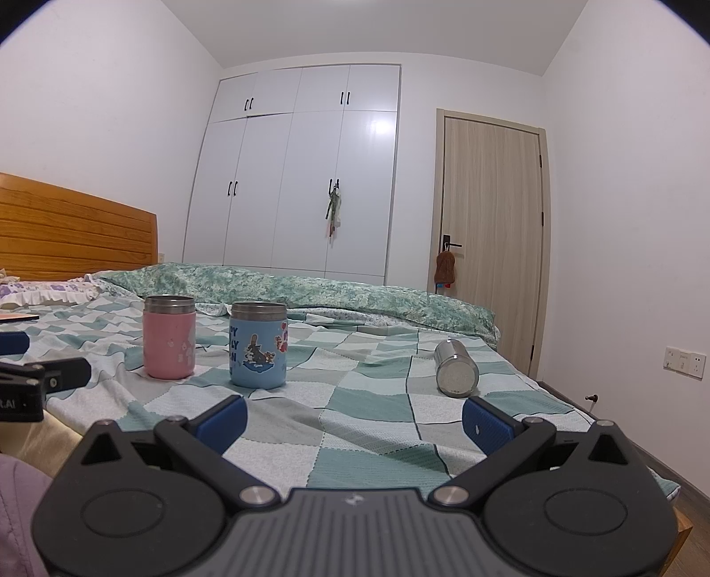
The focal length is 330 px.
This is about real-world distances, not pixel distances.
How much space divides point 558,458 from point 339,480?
17.6cm

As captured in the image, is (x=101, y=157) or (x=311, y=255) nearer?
(x=101, y=157)

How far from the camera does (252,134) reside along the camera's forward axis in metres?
2.404

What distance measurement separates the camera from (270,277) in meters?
1.348

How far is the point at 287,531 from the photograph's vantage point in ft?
0.154

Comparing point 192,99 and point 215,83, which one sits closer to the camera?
point 192,99

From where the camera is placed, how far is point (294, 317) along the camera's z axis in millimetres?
1128

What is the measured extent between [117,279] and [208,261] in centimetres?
131.0

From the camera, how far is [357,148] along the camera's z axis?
230.8cm

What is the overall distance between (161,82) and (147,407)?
2731 mm

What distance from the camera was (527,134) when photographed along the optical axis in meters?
2.121

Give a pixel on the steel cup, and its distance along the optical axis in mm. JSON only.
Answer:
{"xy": [455, 371], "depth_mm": 460}

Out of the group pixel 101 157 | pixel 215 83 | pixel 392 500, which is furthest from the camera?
pixel 215 83

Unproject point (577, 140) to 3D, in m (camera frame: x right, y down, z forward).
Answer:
(1.532, -1.248, 1.658)

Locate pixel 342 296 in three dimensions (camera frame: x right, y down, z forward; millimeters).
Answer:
(-55, -86, 1195)

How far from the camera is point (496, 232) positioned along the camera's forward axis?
2229 mm

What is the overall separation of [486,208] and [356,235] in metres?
1.000

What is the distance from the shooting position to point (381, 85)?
7.348 ft
